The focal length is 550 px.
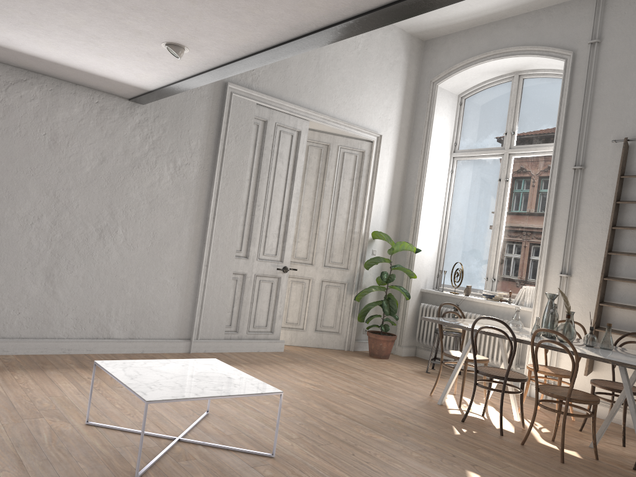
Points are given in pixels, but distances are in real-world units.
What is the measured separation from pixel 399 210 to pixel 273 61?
4.47 metres

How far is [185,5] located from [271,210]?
11.9 feet

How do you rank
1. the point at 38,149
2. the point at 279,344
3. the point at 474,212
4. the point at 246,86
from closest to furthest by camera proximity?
the point at 38,149
the point at 246,86
the point at 279,344
the point at 474,212

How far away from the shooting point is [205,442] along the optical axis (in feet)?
10.9

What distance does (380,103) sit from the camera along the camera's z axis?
7399 millimetres

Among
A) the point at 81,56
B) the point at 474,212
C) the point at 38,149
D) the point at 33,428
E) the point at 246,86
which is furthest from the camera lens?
the point at 474,212

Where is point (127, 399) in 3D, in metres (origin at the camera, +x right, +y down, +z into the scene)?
(-1.39, 1.14, 4.02)

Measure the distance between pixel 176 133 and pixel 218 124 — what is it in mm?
493

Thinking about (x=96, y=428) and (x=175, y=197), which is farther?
(x=175, y=197)

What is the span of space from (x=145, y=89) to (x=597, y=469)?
467 centimetres

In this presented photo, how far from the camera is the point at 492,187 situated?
7.28 m

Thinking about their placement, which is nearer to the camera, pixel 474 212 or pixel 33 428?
pixel 33 428

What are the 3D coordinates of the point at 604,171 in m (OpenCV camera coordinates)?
(2.95, -0.74, 5.69)

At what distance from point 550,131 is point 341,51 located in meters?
2.76

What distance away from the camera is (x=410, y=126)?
779 cm

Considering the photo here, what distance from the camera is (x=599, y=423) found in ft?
17.1

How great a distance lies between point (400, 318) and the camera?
7549mm

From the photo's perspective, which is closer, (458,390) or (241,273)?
(458,390)

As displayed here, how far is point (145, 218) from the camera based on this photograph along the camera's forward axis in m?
5.49

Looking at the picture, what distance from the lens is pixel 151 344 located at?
18.4 feet

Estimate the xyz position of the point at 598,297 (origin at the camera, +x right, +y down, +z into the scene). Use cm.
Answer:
(279, 54, 548)

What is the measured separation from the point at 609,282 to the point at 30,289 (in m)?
5.51

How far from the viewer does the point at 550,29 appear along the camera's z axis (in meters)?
6.34
